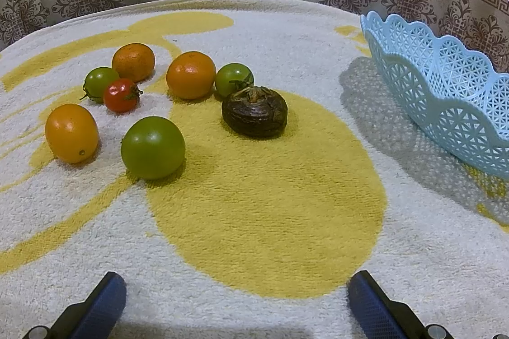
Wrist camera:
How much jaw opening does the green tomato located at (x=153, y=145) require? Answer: 0.033 meters
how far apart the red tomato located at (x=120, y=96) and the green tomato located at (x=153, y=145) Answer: 0.077 meters
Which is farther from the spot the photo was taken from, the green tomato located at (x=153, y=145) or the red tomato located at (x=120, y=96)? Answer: the red tomato
